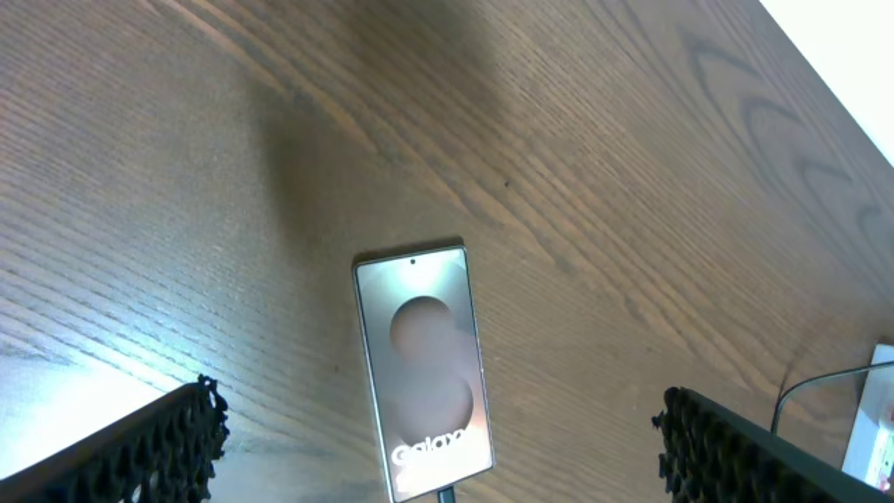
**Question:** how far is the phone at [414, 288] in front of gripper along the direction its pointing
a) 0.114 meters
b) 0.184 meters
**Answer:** b

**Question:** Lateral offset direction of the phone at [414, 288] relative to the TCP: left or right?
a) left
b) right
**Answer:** a

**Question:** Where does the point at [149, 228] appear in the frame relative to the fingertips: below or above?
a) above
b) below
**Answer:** a

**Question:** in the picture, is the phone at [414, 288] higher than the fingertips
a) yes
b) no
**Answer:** a

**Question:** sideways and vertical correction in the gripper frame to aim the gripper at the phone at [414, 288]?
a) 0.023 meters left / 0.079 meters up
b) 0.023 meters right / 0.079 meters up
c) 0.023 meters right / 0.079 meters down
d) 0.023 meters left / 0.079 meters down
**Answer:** d

